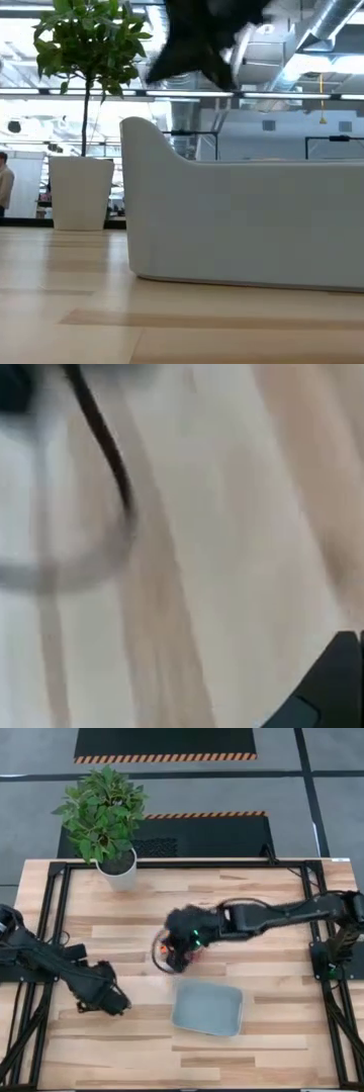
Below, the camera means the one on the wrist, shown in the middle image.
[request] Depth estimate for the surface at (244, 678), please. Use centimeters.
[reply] 27.6cm
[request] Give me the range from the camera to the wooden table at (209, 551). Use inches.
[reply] 12.6in
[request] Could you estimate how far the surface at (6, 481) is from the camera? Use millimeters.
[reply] 434mm
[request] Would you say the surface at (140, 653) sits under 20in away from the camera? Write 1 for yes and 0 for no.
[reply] 1
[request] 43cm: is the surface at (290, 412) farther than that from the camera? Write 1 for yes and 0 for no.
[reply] 0
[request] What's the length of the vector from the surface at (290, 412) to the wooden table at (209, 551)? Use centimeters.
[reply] 10.9cm
